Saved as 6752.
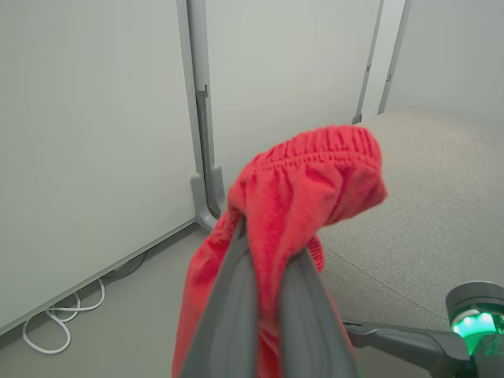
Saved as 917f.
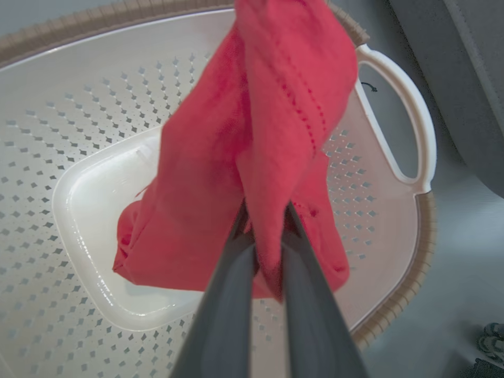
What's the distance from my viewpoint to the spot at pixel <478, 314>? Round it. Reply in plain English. Along the camera's viewing axis, the spot at pixel <478, 314> is 37 cm out.
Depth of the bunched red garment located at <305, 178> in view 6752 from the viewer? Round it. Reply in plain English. The bunched red garment located at <305, 178> in view 6752 has a depth from the camera of 7 cm.
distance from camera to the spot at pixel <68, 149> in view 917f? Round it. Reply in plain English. Looking through the camera, the spot at pixel <68, 149> in view 917f is about 23 cm away.
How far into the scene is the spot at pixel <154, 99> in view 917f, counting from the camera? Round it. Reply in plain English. As far as I can tell, the spot at pixel <154, 99> in view 917f is 23 cm from the camera.
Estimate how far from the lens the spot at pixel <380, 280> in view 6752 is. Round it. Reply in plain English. The camera's distance to the spot at pixel <380, 280> in view 6752 comes out to 36 cm.
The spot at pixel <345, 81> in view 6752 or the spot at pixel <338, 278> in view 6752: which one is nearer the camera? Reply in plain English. Of the spot at pixel <345, 81> in view 6752 and the spot at pixel <338, 278> in view 6752, the one in front from the camera's view is the spot at pixel <338, 278> in view 6752.
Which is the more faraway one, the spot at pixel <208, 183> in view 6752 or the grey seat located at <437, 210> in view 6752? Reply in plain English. For the spot at pixel <208, 183> in view 6752 versus the grey seat located at <437, 210> in view 6752, the deeper object is the spot at pixel <208, 183> in view 6752.
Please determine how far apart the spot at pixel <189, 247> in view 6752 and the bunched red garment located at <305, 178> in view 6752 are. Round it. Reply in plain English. A string stretched from the spot at pixel <189, 247> in view 6752 to the bunched red garment located at <305, 178> in view 6752 would measure 87 cm.
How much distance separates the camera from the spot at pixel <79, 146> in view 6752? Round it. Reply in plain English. The distance from the camera to the spot at pixel <79, 146> in view 6752 is 56 cm.
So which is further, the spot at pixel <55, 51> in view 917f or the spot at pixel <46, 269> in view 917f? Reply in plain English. Between the spot at pixel <55, 51> in view 917f and the spot at pixel <46, 269> in view 917f, the greater distance from the camera belongs to the spot at pixel <46, 269> in view 917f.
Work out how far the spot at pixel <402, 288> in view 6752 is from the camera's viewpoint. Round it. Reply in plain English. The scene depth at the spot at pixel <402, 288> in view 6752 is 35 cm.
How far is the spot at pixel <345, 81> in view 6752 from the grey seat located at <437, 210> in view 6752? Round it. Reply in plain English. The grey seat located at <437, 210> in view 6752 lies at a distance from the spot at pixel <345, 81> in view 6752 of about 96 cm.
